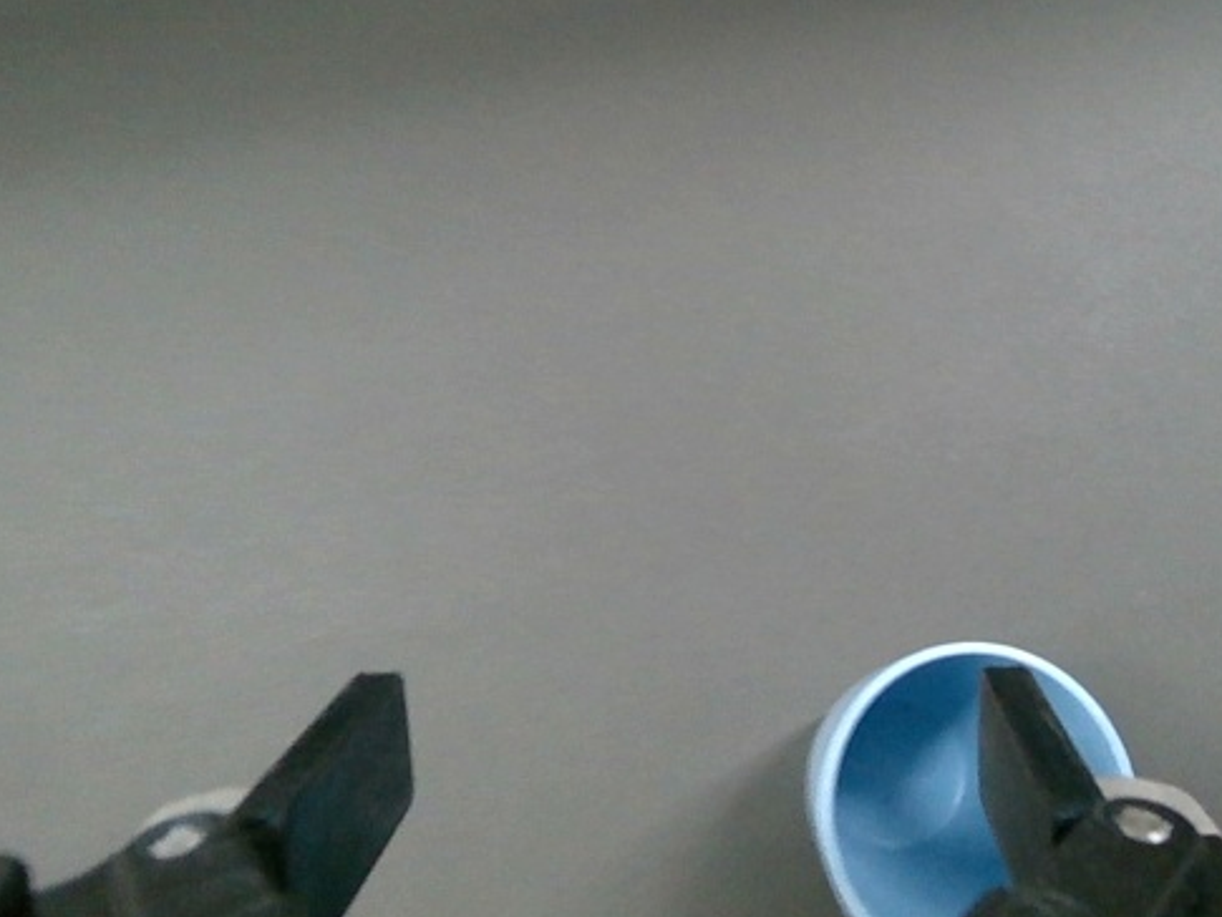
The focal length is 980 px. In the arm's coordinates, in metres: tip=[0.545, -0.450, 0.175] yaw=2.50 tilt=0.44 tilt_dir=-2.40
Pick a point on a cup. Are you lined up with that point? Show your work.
Cup: at (910, 855)
Where the gripper would land: (687, 722)
Offset right in the picture: about 0.073 m
Offset up in the picture: about -0.043 m
Picture right, in the arm's axes = (cos(yaw), sin(yaw)) = (cos(2.50), sin(2.50)) = (-0.801, 0.598)
Picture up, in the arm's axes = (-sin(yaw), cos(yaw)) = (-0.598, -0.801)
Move = offset right * picture right + offset up * picture up = 0.073 * (-0.801, 0.598) + (-0.043) * (-0.598, -0.801) = (-0.033, 0.078) m
Target = tip + move = (0.545, -0.450) + (-0.033, 0.078) = (0.512, -0.372) m
Length of the move = sqrt((-0.033)^2 + 0.078^2) = 0.085 m
Lined up (within 0.02 m)? 0.085 >= 0.02, so no
